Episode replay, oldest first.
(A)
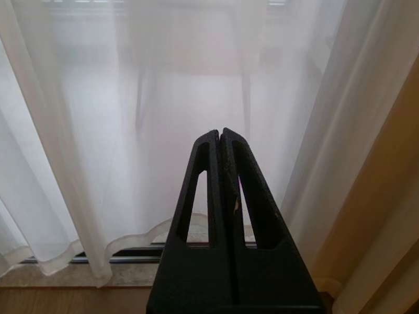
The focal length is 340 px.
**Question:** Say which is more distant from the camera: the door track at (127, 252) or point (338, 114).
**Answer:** the door track at (127, 252)

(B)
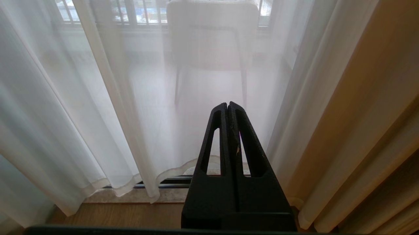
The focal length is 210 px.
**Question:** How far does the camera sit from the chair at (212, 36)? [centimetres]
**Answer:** approx. 60.5 cm

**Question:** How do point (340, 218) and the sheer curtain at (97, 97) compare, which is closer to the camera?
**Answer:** the sheer curtain at (97, 97)

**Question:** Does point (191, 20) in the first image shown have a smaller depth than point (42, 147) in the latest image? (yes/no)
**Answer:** yes

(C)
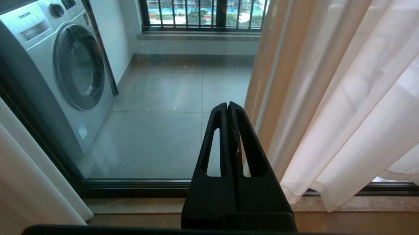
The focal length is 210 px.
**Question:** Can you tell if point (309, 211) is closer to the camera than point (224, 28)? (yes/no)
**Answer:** yes

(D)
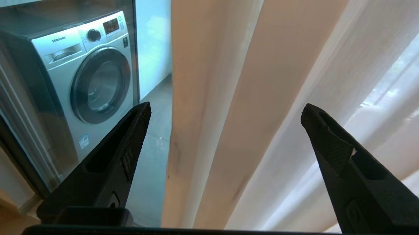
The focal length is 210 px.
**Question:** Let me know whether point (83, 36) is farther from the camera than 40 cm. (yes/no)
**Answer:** yes

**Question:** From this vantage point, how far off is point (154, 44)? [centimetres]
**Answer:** approx. 158.2 cm

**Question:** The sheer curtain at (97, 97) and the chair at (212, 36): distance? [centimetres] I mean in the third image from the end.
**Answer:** approx. 45.4 cm

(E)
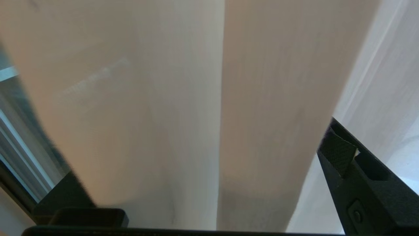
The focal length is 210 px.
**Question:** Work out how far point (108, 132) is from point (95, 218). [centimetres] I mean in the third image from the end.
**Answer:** approx. 59.9 cm

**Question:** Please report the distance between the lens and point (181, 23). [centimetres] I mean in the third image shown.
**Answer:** approx. 194.1 cm

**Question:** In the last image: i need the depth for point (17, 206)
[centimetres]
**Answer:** approx. 81.6 cm

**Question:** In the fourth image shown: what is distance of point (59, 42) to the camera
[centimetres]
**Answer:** approx. 87.3 cm

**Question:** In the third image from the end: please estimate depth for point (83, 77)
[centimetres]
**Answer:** approx. 118.4 cm

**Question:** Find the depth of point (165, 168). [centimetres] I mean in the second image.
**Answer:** approx. 105.5 cm

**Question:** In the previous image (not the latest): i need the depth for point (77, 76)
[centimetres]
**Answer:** approx. 102.0 cm

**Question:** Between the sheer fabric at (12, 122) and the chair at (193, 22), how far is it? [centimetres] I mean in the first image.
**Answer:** approx. 45.5 cm

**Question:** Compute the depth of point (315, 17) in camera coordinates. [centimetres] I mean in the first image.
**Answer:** approx. 62.7 cm

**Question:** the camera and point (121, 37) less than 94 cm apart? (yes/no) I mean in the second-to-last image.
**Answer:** no

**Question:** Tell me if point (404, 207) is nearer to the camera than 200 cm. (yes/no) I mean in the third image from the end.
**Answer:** yes

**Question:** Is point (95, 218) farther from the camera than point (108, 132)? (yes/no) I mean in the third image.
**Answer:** no

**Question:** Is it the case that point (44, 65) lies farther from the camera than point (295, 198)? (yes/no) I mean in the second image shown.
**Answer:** no

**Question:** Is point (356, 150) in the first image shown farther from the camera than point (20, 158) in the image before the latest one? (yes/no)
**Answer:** no

